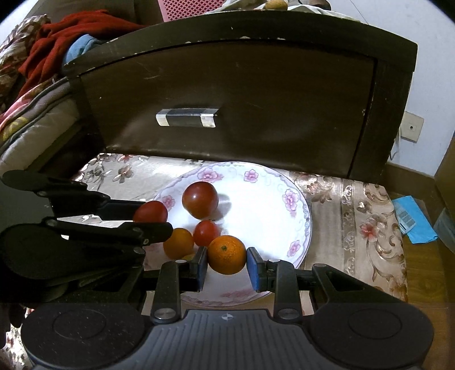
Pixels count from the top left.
Operator: Width of the dark brownish-red tomato located at (199, 199) please. Measure in cm. Leave out the unit.
Robot: 3.9
Operator: What depth would a depth sensor at the camera report for the white floral plate, in cm? Leave out the unit.
Robot: 24.2
Operator: The orange located at (226, 253) — depth, in cm? Leave out the unit.
Robot: 13.2
Operator: the depth at the dark brownish-red tomato located at (199, 199), in cm? Leave out the unit.
Robot: 22.6
